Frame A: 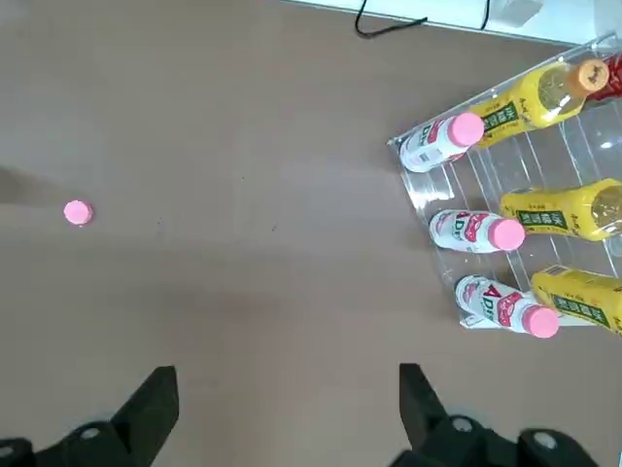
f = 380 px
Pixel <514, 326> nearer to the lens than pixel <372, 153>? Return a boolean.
True
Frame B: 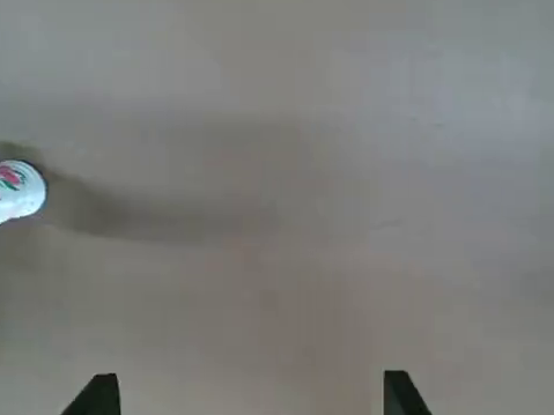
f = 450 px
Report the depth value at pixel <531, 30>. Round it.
Somewhere near 41 cm.
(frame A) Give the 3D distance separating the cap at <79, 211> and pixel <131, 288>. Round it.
It's about 15 cm.
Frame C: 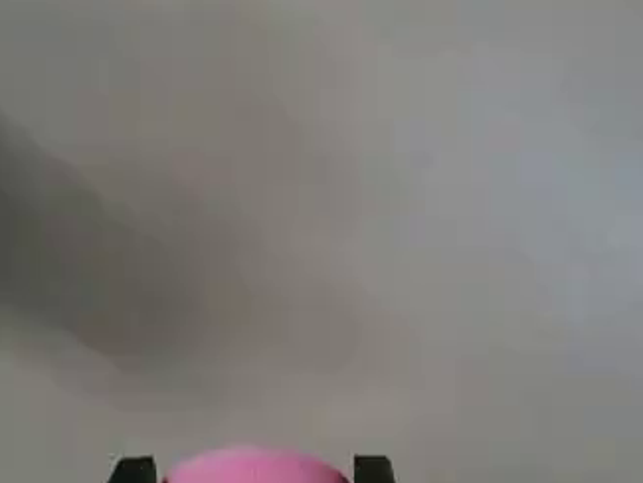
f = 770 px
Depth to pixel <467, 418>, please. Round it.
The depth is 25 cm.
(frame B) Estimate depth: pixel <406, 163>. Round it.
Somewhere near 45 cm.
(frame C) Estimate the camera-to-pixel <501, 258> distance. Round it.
About 24 cm.
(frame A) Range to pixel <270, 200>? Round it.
Approximately 64 cm.
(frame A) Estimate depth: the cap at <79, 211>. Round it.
Roughly 62 cm.
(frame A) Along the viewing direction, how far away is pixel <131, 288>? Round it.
Approximately 64 cm.
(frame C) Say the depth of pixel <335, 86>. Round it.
Estimated at 23 cm.
